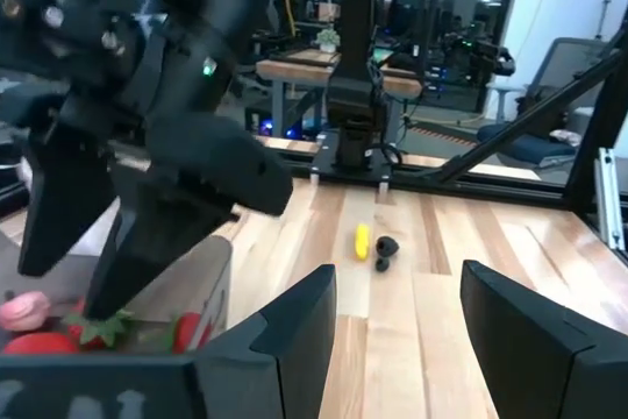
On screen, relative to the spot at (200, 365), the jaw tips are higher.
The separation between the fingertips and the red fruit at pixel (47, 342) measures 24.5 centimetres.
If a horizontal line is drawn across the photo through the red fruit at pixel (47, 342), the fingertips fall above it.
